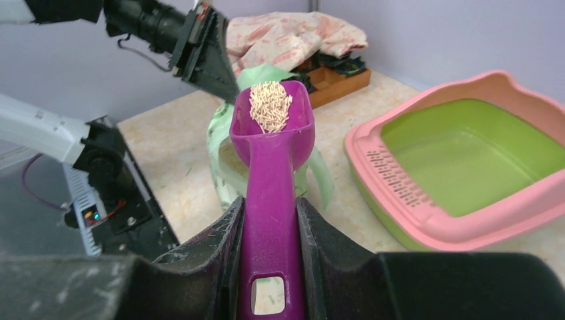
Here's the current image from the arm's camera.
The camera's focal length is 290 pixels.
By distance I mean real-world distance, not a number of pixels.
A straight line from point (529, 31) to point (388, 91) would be 30.8 cm long.
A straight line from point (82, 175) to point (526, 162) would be 91.3 cm long.
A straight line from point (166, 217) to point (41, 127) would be 24.0 cm long.
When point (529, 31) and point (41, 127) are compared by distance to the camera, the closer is point (41, 127).
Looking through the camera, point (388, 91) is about 78.9 cm away.
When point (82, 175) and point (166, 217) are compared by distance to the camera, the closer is point (166, 217).
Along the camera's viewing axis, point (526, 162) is 55.3 cm out.
